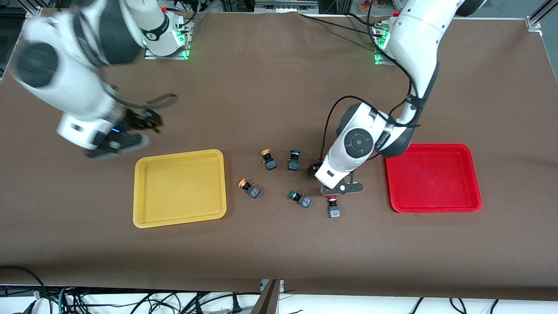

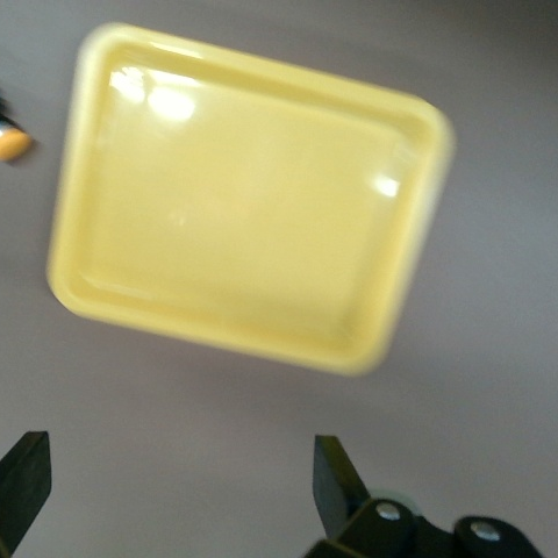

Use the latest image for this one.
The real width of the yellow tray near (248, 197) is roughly 35cm.
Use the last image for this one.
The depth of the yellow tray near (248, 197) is 43cm.
